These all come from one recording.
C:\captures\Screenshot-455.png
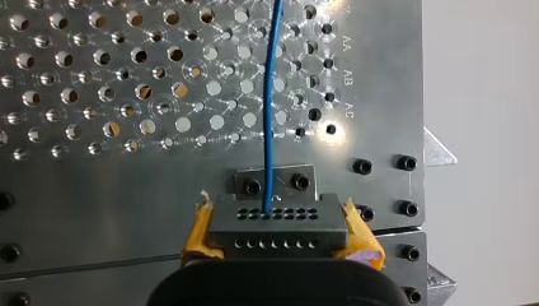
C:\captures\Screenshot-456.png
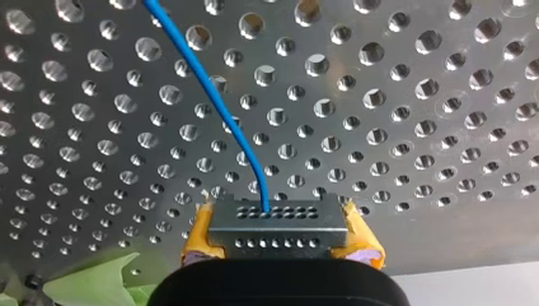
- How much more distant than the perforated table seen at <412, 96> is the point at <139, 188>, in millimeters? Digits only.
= 42
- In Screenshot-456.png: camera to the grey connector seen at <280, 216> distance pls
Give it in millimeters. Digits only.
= 121
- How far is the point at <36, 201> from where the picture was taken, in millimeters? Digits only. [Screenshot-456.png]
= 206
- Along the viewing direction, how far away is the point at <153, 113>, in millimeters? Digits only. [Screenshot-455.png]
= 222
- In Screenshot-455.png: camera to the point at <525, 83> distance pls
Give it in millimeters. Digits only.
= 278
